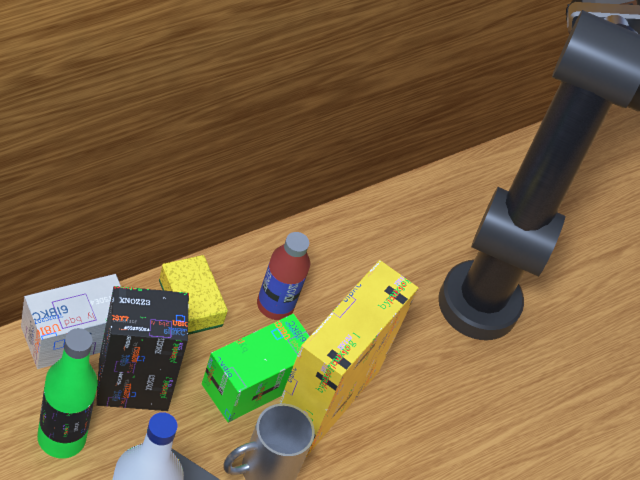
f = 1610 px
Input: For this image, determine the depth of the bottle at (284, 277). Measure in feet. No need to be exact.
Output: Estimated at 7 ft.
Input: What is the depth value of the box at (142, 348)? Measure in feet. No need to be exact.
Output: Around 6 ft.
Input: I need to know: is the mug at (279, 435) nearer the camera than point (423, 43) is?
Output: yes
Input: Depth to point (540, 311), please. Measure in feet. No need to be exact.
Output: Its depth is about 7 ft.
Input: What distance separates point (574, 135) from the camera? Measure in feet. No need to be exact.
Output: Maybe 6 ft.
